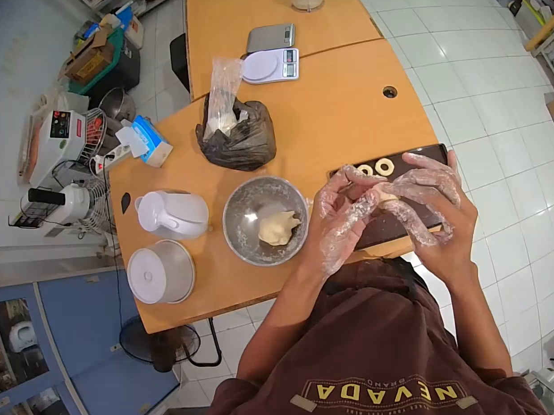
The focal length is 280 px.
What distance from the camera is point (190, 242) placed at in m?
0.880

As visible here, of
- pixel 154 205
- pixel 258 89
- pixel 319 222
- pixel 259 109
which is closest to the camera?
pixel 319 222

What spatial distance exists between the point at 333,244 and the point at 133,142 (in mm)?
848

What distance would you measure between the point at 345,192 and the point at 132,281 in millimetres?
737

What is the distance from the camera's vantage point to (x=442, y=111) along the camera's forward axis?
1.380 m

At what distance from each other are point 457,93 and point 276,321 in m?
1.759

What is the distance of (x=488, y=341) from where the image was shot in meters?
0.251

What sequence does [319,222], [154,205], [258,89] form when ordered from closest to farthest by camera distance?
[319,222] → [154,205] → [258,89]

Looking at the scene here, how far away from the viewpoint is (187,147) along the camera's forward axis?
920 mm

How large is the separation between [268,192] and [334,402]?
65.3 centimetres

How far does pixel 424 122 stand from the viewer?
2.410 feet

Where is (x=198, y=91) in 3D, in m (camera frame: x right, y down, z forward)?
(-0.308, -0.427, 0.932)

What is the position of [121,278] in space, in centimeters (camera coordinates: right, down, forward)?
(-84.2, 33.2, 124.8)

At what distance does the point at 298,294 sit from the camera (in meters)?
0.343

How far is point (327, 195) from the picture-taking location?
1.031 ft

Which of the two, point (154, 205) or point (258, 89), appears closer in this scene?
point (154, 205)

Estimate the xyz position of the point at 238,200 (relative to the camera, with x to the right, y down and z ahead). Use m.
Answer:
(-0.110, -0.022, 0.784)

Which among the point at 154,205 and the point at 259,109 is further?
the point at 259,109

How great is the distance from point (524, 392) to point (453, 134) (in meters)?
1.545

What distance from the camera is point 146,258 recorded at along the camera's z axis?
75.7cm

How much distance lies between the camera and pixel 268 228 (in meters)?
0.769

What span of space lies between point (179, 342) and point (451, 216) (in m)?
1.604

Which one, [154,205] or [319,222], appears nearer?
[319,222]
